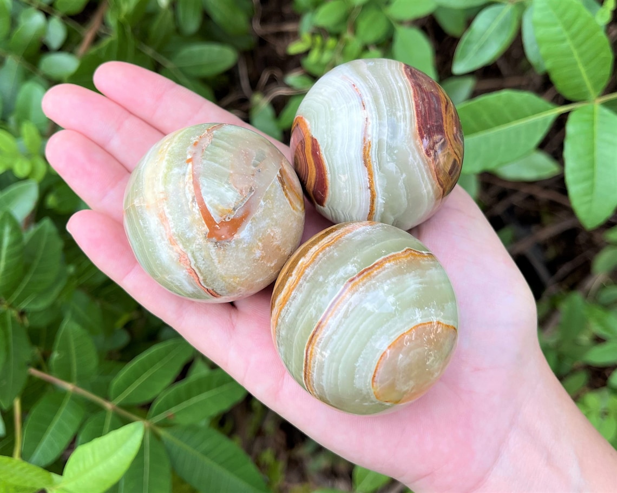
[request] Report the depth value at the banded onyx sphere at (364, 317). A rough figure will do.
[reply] The depth is 21 cm.
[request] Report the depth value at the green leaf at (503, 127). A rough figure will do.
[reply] The depth is 25 cm.
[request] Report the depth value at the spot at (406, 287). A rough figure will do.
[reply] The depth is 22 cm.
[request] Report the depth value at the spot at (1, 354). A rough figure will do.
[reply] The depth is 24 cm.
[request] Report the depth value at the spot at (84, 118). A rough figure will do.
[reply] The depth is 28 cm.
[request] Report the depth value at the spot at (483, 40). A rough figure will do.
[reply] The depth is 26 cm.
